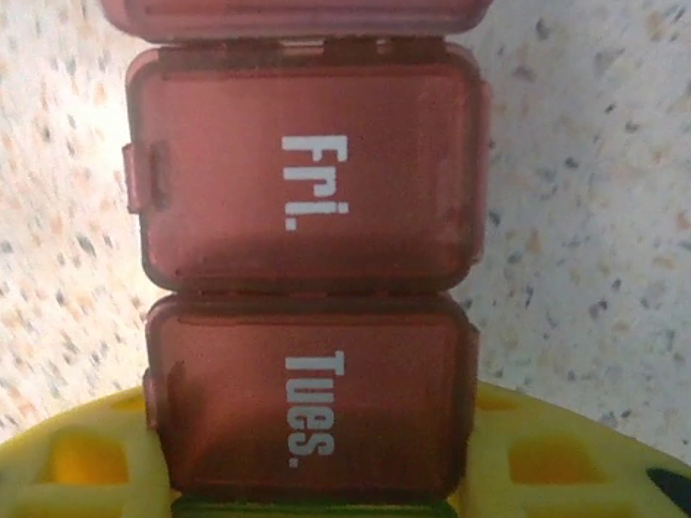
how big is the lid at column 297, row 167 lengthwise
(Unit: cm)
4.0cm
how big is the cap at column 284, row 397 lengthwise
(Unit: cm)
4.0cm
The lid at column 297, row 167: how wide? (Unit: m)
0.027m
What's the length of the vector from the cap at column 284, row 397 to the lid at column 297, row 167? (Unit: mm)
28mm
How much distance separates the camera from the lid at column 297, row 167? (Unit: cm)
6.3cm
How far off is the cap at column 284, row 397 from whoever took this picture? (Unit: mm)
68mm
